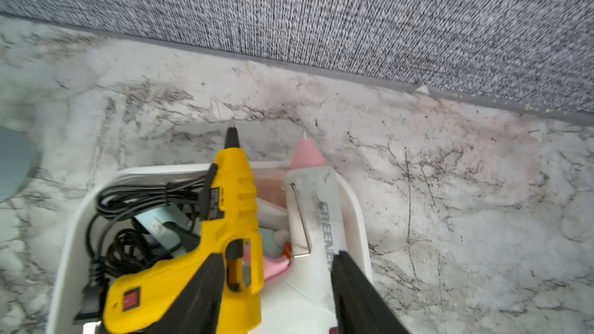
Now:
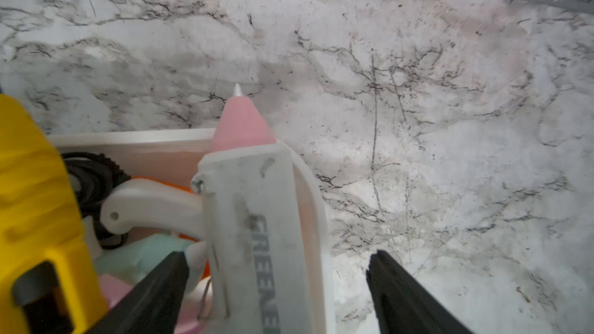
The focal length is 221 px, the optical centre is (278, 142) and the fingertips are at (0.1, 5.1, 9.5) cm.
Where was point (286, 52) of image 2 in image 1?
[341, 146]
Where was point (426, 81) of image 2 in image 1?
[450, 175]
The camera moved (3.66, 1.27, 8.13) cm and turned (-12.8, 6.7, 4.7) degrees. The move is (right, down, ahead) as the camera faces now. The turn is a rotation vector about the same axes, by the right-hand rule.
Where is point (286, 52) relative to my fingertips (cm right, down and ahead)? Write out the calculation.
Same point in image 1: (341, 146)
Lens distortion: small, but non-square pixels can throw off triangulation
Depth ≈ 19.7 cm
Right of the camera ≈ 0.8 cm
Down from the camera ≈ -7.4 cm
From the fingertips = (right, down, depth) - fingertips = (0.8, -7.4, 19.7) - (0.1, 5.1, 9.5) = (0.7, -12.5, 10.2) cm
Between the fingers? no
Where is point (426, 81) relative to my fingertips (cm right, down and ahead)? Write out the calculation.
Same point in image 1: (450, 175)
Lens distortion: small, but non-square pixels can throw off triangulation
Depth ≈ 21.3 cm
Right of the camera ≈ 14.3 cm
Down from the camera ≈ -5.4 cm
From the fingertips = (right, down, depth) - fingertips = (14.3, -5.4, 21.3) - (0.1, 5.1, 9.5) = (14.2, -10.5, 11.8) cm
Between the fingers? no
